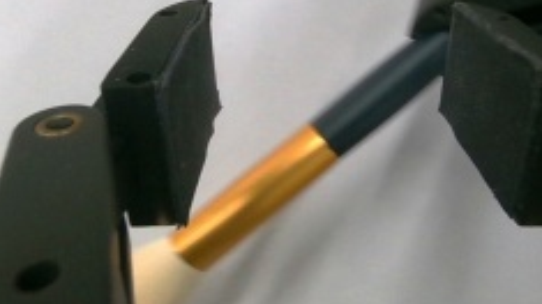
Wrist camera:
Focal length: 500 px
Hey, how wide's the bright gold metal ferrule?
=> 1.1 cm
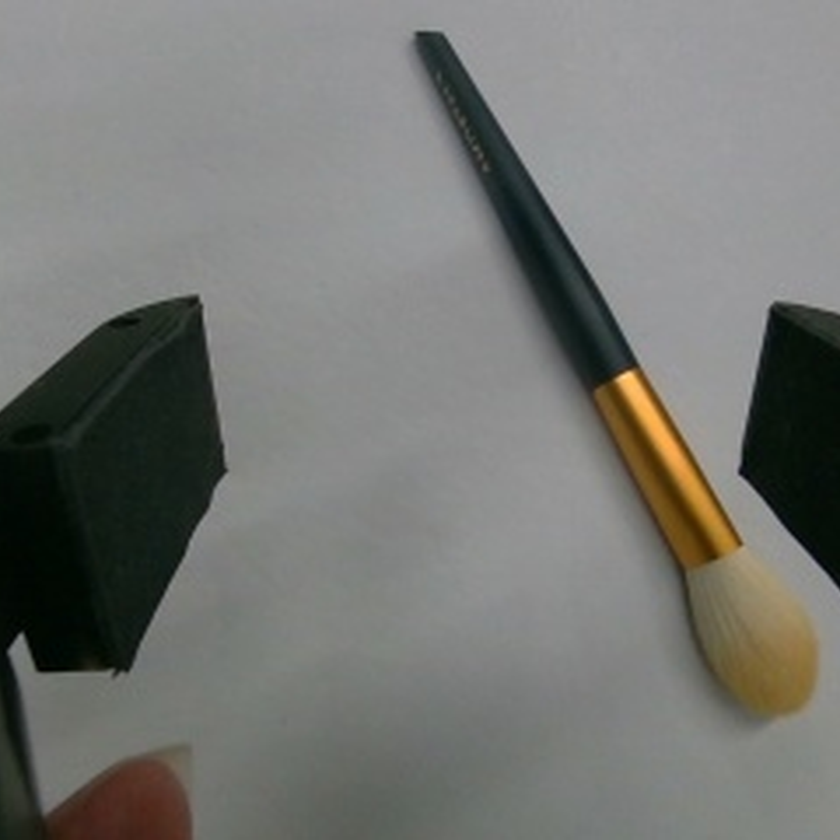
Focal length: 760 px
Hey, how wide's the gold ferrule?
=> 1.4 cm
